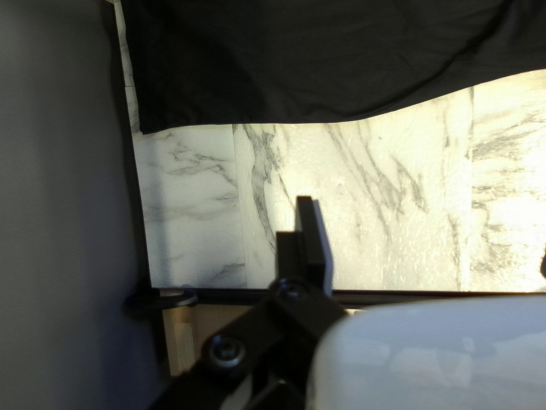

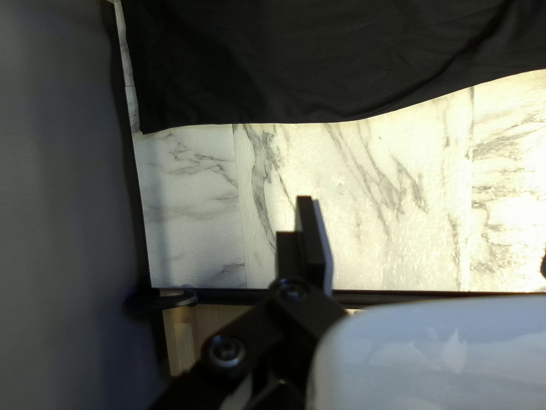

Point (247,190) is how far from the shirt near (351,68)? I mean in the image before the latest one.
About 8.3 inches, straight-line.

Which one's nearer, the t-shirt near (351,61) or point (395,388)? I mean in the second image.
Closer: point (395,388)

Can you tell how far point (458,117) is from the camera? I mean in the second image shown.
Roughly 20.2 inches from the viewpoint.

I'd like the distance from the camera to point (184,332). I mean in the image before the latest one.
I'd estimate 25.9 inches.

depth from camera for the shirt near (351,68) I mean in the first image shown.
Approximately 20.7 inches.

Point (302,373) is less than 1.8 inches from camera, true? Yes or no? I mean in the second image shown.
No.

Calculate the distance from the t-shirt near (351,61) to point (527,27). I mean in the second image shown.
7.7 inches

